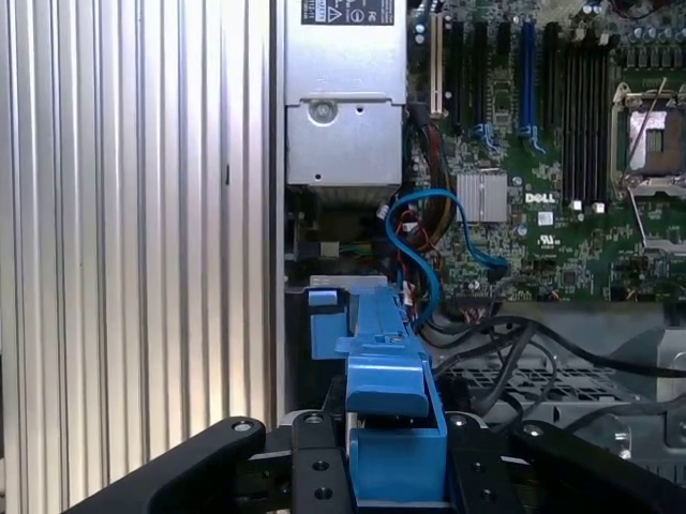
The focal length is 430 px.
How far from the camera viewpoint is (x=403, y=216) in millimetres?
335

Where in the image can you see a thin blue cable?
[424, 269]

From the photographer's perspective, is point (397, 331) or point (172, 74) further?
point (172, 74)

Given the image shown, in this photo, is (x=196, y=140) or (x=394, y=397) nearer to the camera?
(x=394, y=397)

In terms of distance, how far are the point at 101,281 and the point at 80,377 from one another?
91 mm

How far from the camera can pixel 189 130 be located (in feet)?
1.271

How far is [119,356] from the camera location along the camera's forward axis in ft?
1.263

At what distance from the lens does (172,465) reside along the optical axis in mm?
91

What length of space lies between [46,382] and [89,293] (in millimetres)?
92

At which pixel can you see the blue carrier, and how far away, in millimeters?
(391, 397), 110 millimeters

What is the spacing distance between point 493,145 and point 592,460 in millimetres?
324

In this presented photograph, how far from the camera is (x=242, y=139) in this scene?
1.276ft

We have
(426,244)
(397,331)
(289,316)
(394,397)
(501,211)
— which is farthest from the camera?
(501,211)

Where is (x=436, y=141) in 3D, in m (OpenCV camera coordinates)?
(0.068, -0.087, 0.305)

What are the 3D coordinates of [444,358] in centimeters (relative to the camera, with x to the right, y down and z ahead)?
(9.3, 8.7, 38.6)

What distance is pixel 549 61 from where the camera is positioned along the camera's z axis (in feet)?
1.204

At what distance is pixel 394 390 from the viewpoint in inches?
4.38

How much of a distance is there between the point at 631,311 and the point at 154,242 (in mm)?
446

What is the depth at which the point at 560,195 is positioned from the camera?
1.242 feet
